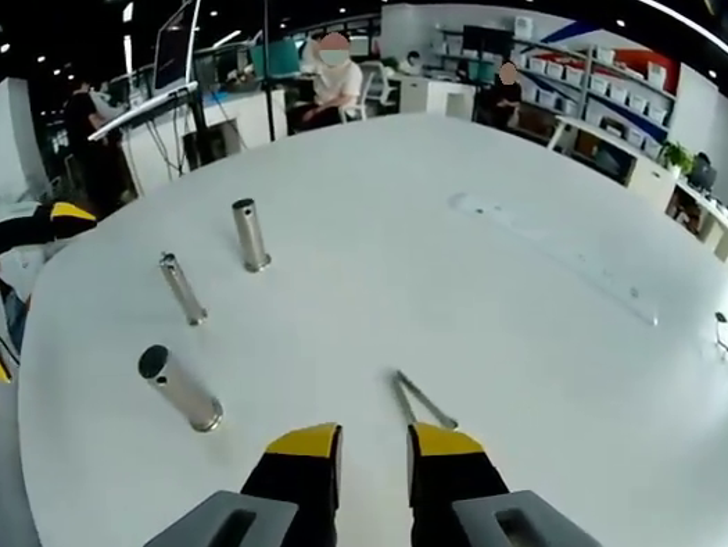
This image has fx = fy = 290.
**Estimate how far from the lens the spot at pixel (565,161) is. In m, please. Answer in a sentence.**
Seen from the camera, the spot at pixel (565,161) lies at a depth of 0.606 m.

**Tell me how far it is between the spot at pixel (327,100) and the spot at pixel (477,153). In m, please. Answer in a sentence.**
distance from the spot at pixel (327,100) to the spot at pixel (477,153) is roughly 1.864 m

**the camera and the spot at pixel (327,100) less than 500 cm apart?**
yes

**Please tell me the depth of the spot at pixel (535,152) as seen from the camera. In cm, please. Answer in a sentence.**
Seen from the camera, the spot at pixel (535,152) lies at a depth of 62.8 cm.

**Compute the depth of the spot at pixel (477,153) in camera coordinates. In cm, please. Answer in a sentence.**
The z-distance from the camera to the spot at pixel (477,153) is 53.9 cm.

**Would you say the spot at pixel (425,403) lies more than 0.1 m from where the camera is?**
yes

